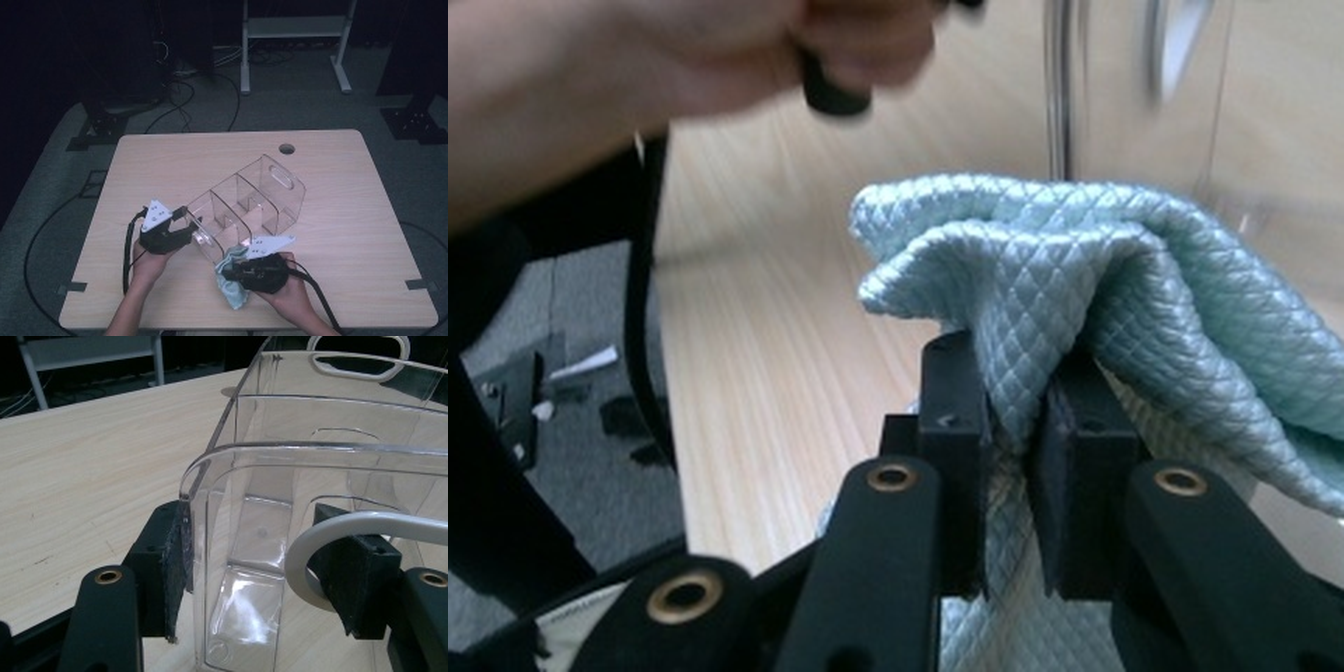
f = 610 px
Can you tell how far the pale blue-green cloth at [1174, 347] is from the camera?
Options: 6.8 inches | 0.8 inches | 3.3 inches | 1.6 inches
3.3 inches
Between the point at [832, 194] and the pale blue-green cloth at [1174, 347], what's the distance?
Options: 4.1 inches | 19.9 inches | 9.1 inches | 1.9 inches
9.1 inches
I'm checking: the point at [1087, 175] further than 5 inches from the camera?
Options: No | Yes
Yes
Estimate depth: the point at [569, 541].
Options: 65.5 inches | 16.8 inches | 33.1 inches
16.8 inches
